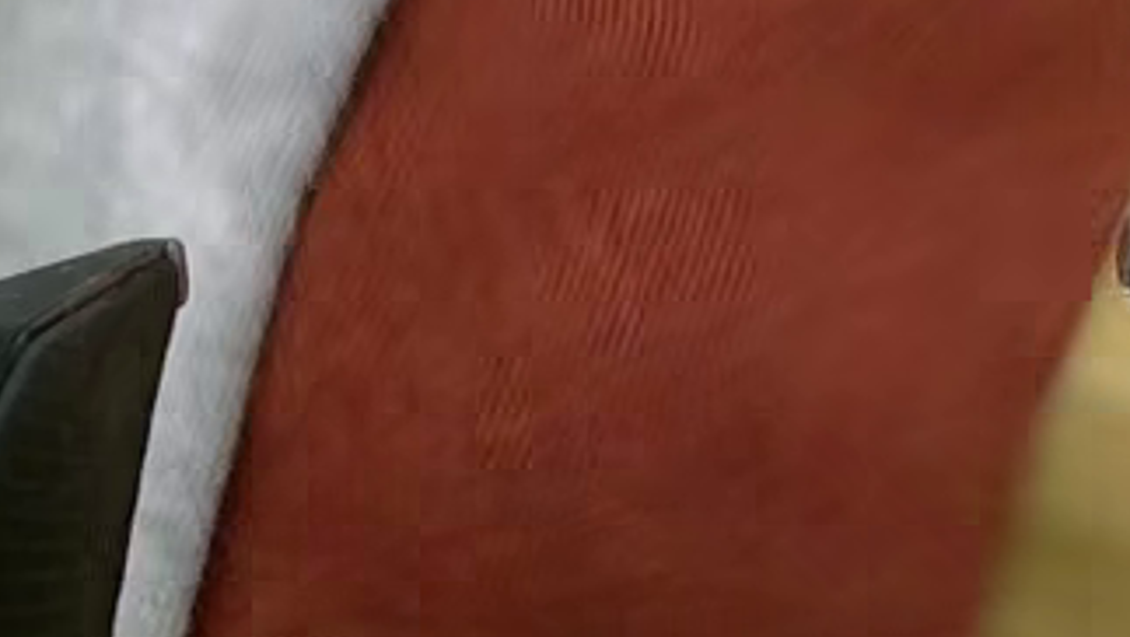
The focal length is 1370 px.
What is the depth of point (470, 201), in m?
0.16
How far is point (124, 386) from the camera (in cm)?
9.4
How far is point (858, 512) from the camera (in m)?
0.15
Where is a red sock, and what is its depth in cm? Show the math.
Position in the image: (673, 348)
Endpoints: (292, 268), (1004, 511)
Apparent span = √((1004 − 292)² + (511 − 268)²) = 752 px
Physical span ≈ 8.4 cm
Distance = focal length × physical span / apparent span = 1370 × 8.4 / 752 = 15.3 cm
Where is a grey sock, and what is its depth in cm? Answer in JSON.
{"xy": [8, 96], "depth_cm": 16.1}
